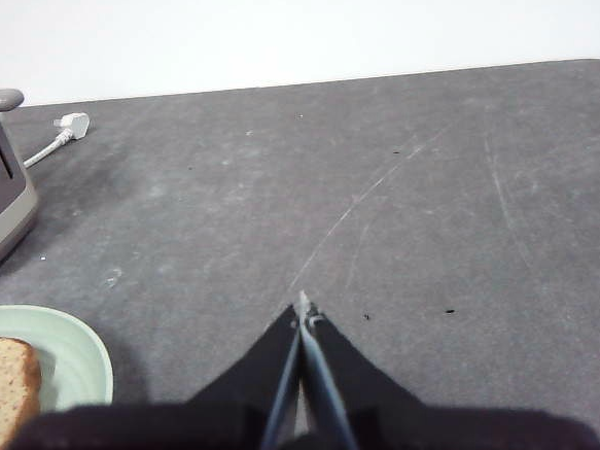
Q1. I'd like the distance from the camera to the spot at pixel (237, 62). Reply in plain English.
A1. Somewhere near 74.2 cm.

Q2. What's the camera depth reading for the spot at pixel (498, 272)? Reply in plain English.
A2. Maybe 32.3 cm.

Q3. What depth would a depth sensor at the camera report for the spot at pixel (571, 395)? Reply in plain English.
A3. 23.9 cm from the camera.

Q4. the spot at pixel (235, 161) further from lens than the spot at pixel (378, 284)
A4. yes

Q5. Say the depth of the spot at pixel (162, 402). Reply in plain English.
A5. Close to 26.1 cm.

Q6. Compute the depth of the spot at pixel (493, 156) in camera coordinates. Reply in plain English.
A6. I'd estimate 47.2 cm.

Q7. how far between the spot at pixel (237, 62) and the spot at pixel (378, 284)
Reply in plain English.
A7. Best guess: 53.7 cm.

